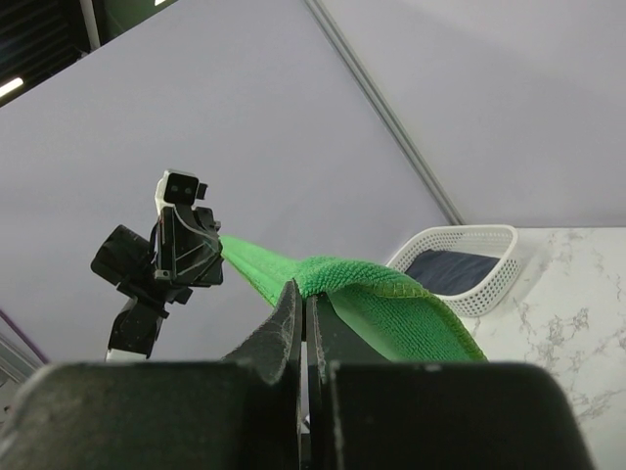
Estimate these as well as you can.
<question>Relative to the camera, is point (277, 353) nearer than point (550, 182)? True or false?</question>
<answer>True.</answer>
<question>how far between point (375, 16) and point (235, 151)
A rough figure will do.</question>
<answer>Around 45 cm, point to point.</answer>
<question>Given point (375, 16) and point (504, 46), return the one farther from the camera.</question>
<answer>The farther one is point (375, 16).</answer>
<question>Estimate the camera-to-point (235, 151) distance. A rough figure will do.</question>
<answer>91 cm or so.</answer>
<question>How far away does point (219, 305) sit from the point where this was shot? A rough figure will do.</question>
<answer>Depth: 91 cm.</answer>
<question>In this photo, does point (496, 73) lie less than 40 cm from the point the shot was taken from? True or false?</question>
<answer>False.</answer>
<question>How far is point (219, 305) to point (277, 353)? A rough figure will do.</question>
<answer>approx 87 cm</answer>
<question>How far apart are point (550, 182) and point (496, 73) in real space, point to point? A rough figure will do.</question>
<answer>The distance is about 27 cm.</answer>
